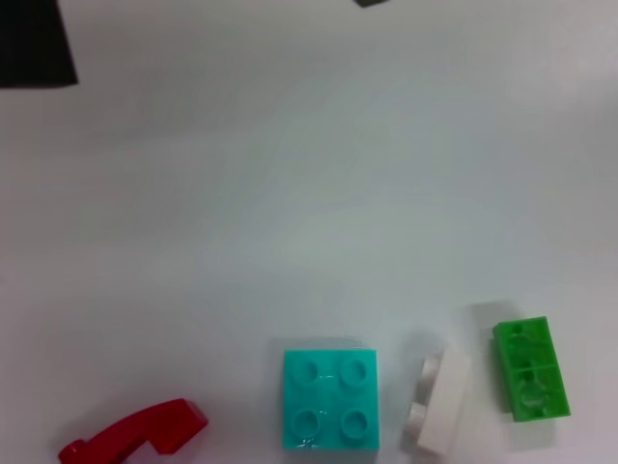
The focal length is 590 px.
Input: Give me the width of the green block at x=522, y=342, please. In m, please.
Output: 0.018
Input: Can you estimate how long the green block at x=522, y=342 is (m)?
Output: 0.032
